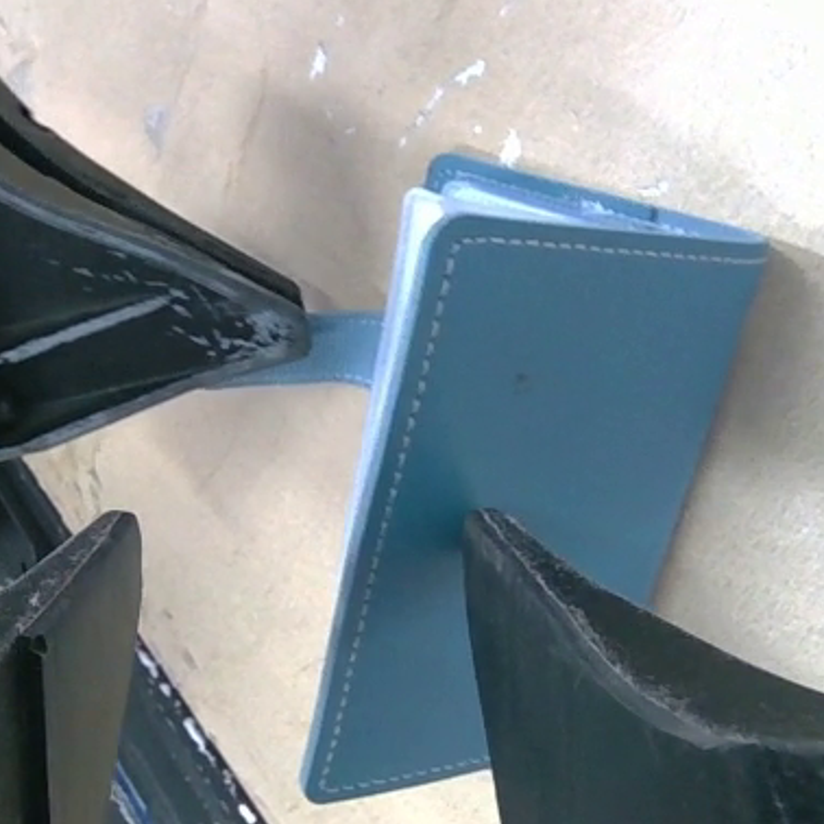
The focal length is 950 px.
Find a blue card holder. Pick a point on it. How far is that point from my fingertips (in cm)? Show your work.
Where the fingertips would meet: pixel (299, 527), depth ≈ 15.0 cm
Blue card holder: pixel (546, 354), depth ≈ 14.4 cm
Forward = object depth - fingertip depth = 14.4 - 15.0 = -0.6 cm
Right of the fingertips ≈ 3.8 cm
Down from the fingertips ≈ -2.7 cm
Distance = √(forward² + right² + down²) = √((-0.6)² + 3.8² + (-2.7)²) = 4.7 cm
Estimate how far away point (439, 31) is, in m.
0.220
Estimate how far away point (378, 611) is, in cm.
15.1
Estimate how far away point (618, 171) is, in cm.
18.9
